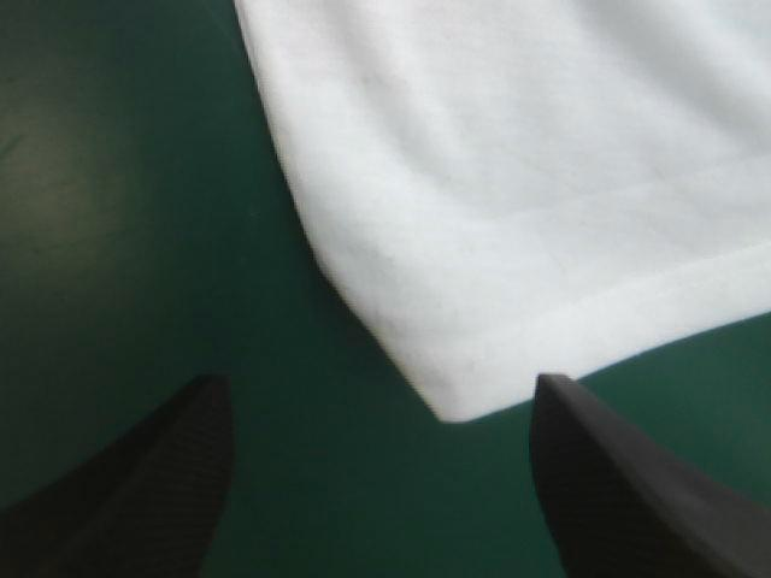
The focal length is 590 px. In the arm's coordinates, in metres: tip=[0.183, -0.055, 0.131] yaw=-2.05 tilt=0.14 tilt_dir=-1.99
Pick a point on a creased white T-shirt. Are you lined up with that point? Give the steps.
Creased white T-shirt: at (531, 181)
Going straight down, the gripper lands at: (364, 326)
Offset right in the picture ≈ 0.046 m
Offset up in the picture ≈ 0.035 m
Picture right, in the arm's axes = (cos(yaw), sin(yaw)) = (cos(-2.05), sin(-2.05)) = (-0.461, -0.887)
Picture up, in the arm's axes = (-sin(yaw), cos(yaw)) = (0.887, -0.461)
Move = offset right * picture right + offset up * picture up = 0.046 * (-0.461, -0.887) + 0.035 * (0.887, -0.461) = (0.010, -0.057) m
Target = tip + move = (0.183, -0.055) + (0.010, -0.057) = (0.193, -0.112) m
Distance to move = sqrt(0.010^2 + (-0.057)^2) = 0.058 m
Lined up (within 0.02 m)? 0.058 >= 0.02, so no
